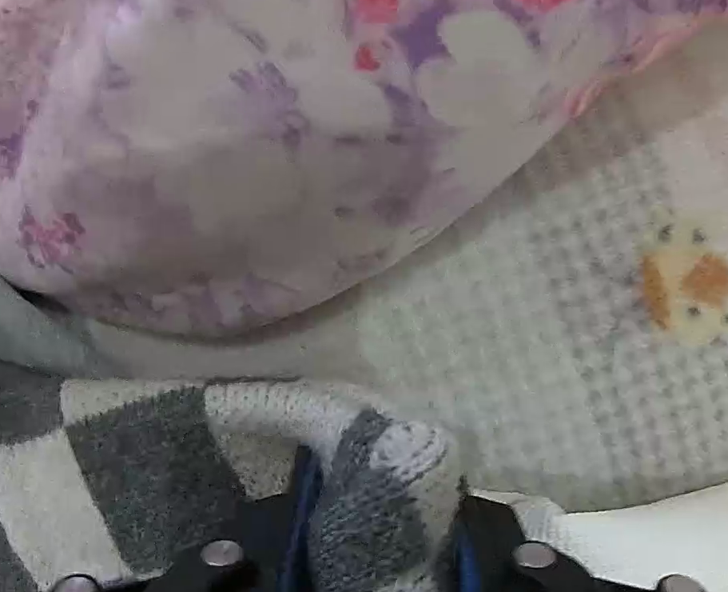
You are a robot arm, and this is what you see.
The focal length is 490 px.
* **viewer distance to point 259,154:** 4 in
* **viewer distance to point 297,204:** 4 in
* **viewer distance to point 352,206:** 4 in
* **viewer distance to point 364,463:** 3 in
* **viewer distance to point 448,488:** 3 in
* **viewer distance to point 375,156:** 4 in
